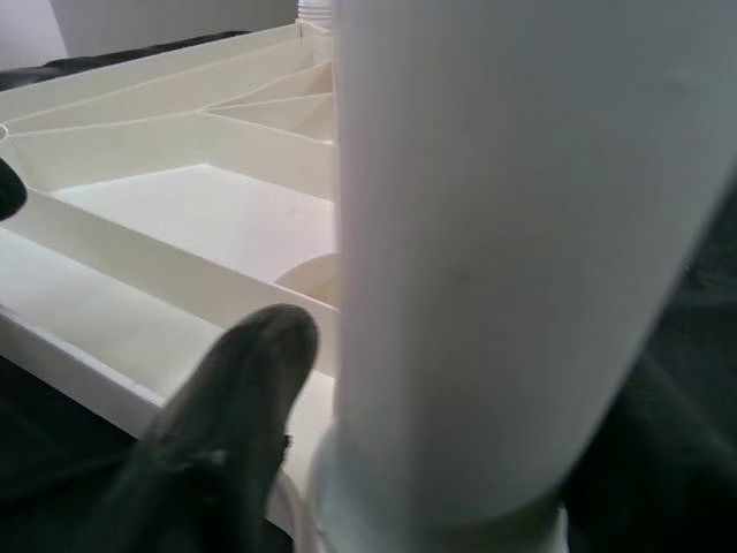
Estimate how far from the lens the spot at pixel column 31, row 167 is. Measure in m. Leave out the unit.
0.253
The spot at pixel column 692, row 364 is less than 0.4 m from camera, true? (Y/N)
Y
